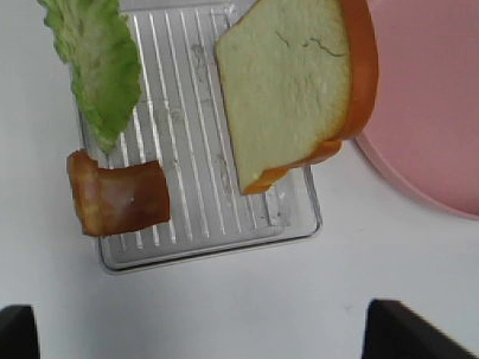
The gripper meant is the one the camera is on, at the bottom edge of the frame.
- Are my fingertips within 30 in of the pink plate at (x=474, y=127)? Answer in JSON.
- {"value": true}
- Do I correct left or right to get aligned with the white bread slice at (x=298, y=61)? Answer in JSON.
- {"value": "right"}
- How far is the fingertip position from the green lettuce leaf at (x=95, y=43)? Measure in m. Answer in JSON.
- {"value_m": 0.290}
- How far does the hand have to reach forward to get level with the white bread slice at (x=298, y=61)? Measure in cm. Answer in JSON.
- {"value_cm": 21.5}
